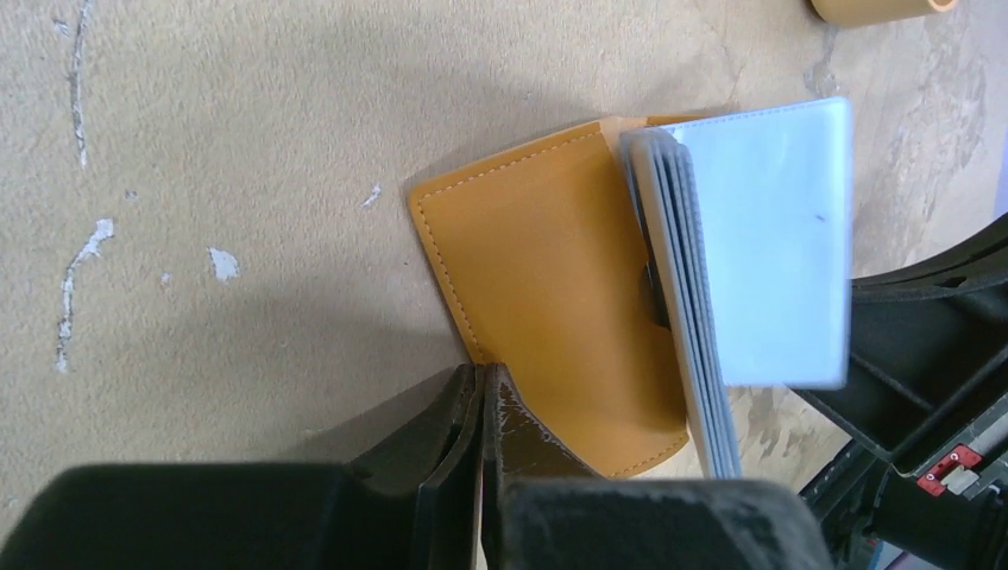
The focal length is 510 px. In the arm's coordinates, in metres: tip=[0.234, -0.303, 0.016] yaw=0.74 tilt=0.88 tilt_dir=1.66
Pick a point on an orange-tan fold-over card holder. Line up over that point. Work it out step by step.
Orange-tan fold-over card holder: at (523, 219)
Going straight down, the gripper lands at: (472, 369)
Offset right in the picture ≈ 0.006 m
Offset up in the picture ≈ 0.046 m
Picture right, in the arm's axes = (cos(yaw), sin(yaw)) = (cos(0.74), sin(0.74)) = (0.738, 0.674)
Picture up, in the arm's axes = (-sin(yaw), cos(yaw)) = (-0.674, 0.738)
Move = offset right * picture right + offset up * picture up = 0.006 * (0.738, 0.674) + 0.046 * (-0.674, 0.738) = (-0.027, 0.038) m
New position = tip + move = (0.234, -0.303) + (-0.027, 0.038) = (0.207, -0.265) m
Length of the move = sqrt((-0.027)^2 + 0.038^2) = 0.047 m
Lined up before the move (within 0.02 m)? 0.047 >= 0.02, so no
